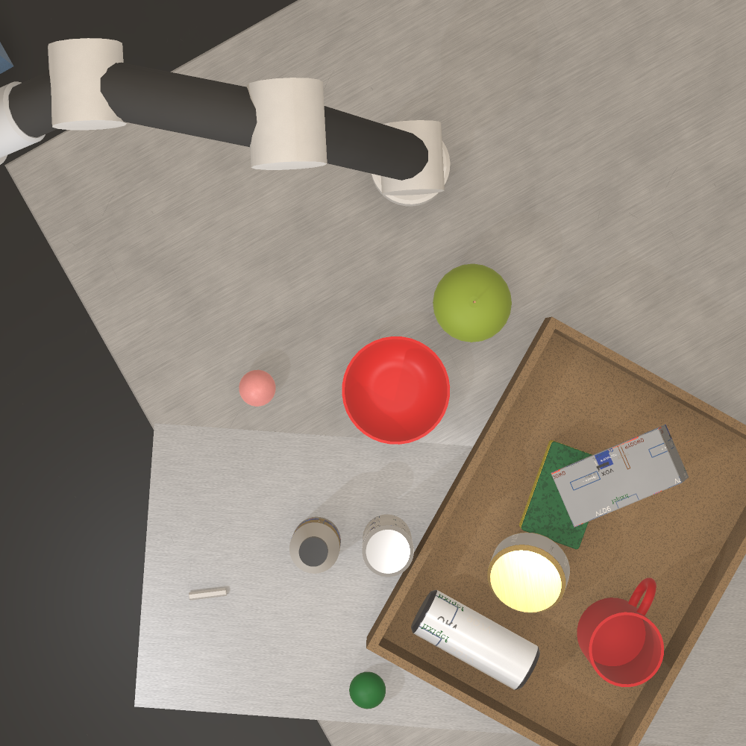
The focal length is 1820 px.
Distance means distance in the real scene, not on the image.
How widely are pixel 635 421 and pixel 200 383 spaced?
1.563ft

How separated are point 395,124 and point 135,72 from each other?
373 mm

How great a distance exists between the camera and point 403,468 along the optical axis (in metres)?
1.994

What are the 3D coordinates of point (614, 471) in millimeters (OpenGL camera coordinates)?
(247, -100, -1868)

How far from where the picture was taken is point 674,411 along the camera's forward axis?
199.0 centimetres

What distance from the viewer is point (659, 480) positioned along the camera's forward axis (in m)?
1.857

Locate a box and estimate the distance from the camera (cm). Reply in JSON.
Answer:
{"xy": [620, 475], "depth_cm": 186.7}

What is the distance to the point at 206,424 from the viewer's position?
199.4cm

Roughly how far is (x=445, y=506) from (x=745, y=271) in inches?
16.57

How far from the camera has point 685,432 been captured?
199.0 cm

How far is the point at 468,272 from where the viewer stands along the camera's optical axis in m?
1.926

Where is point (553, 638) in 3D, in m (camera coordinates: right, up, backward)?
(0.197, -0.290, -1.993)

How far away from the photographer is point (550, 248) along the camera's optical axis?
1.991m

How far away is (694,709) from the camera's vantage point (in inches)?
78.62

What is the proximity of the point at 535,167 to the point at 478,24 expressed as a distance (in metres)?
0.168
